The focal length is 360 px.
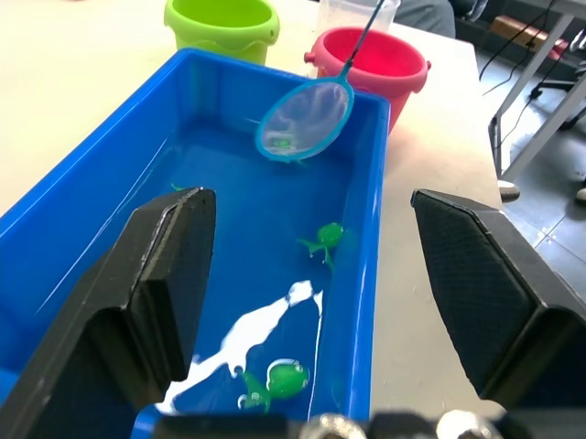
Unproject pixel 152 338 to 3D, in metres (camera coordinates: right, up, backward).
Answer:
(-0.024, -0.020, -0.061)

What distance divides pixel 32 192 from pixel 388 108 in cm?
24.1

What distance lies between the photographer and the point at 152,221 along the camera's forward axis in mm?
68

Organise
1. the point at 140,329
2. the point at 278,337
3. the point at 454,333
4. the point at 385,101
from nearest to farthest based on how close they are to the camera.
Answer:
the point at 140,329 < the point at 454,333 < the point at 278,337 < the point at 385,101

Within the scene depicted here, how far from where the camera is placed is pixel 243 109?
0.322m

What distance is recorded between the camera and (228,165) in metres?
0.311

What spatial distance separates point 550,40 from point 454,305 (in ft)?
6.405

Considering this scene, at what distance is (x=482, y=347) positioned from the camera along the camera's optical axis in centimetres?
6.8

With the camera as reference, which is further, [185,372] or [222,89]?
[222,89]

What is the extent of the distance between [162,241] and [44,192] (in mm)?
154

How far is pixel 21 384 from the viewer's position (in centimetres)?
5.0

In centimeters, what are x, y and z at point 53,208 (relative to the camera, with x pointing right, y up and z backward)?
(-12.7, 0.6, -18.8)

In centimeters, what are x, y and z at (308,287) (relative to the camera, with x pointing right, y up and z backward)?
(1.0, -4.4, -23.4)

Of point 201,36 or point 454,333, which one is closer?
point 454,333

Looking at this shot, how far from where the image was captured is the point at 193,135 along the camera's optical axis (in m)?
0.326

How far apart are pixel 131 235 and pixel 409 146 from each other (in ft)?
1.278

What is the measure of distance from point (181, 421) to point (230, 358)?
0.509 ft

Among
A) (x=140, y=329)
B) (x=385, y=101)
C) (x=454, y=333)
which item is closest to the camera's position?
(x=140, y=329)

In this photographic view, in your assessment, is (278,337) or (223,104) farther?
(223,104)

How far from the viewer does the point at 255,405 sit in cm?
17.9

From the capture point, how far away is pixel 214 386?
182 millimetres

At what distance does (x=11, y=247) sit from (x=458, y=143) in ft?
1.442

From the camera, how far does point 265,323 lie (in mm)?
212
